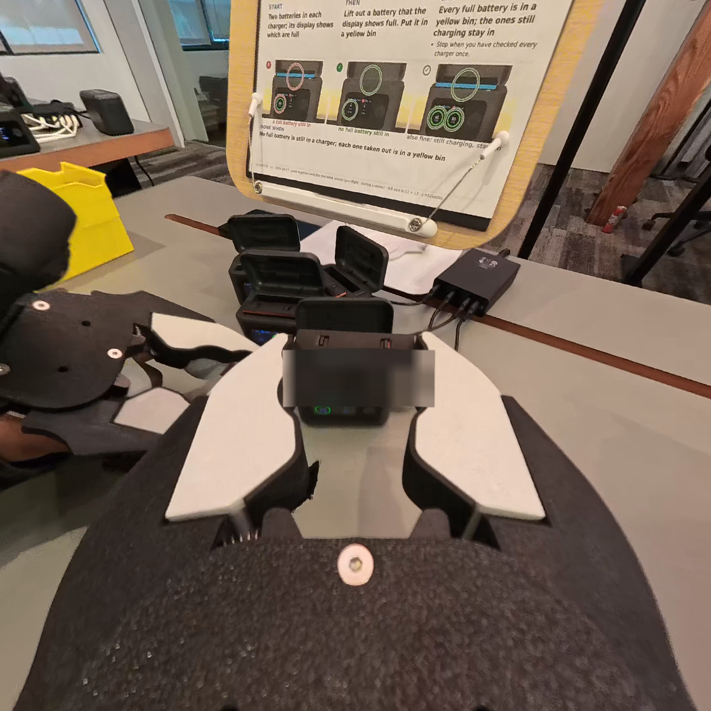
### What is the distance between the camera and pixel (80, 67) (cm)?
Roughly 281.6 centimeters.

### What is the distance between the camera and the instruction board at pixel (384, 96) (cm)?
Roughly 27.1 centimeters.

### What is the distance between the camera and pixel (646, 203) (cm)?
Roughly 237.8 centimeters.

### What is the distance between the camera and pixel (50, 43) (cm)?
Roughly 262.8 centimeters.

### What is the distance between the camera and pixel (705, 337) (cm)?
Roughly 32.7 centimeters.

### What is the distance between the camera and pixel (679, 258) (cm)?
Roughly 177.2 centimeters.

